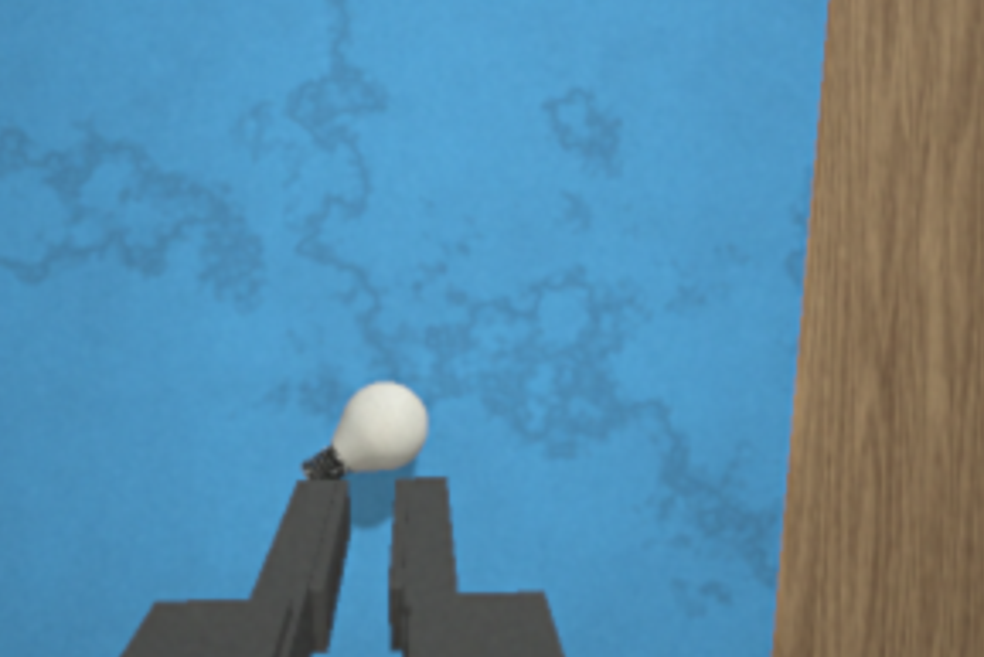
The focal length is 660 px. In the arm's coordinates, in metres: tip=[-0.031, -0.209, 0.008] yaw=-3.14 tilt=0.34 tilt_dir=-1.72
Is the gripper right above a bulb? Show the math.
Bulb: pixel (372, 434)
Where the gripper would land: (380, 462)
Error right in the picture ~ -0.002 m
Error up in the picture ~ 0.010 m
Picture right, in the arm's axes = (cos(yaw), sin(yaw)) = (cos(-3.14), sin(-3.14)) = (-1.000, -0.002)
Picture up, in the arm's axes = (-sin(yaw), cos(yaw)) = (0.002, -1.000)
Move = error right * picture right + error up * picture up = -0.002 * (-1.000, -0.002) + 0.010 * (0.002, -1.000) = (0.002, -0.010) m
Target = tip + move = (-0.031, -0.209) + (0.002, -0.010) = (-0.029, -0.219) m
Distance to move = sqrt(0.002**2 + (-0.010)**2) = 0.010 m
Lined up (within 0.02 m)? 0.010 < 0.02, so yes
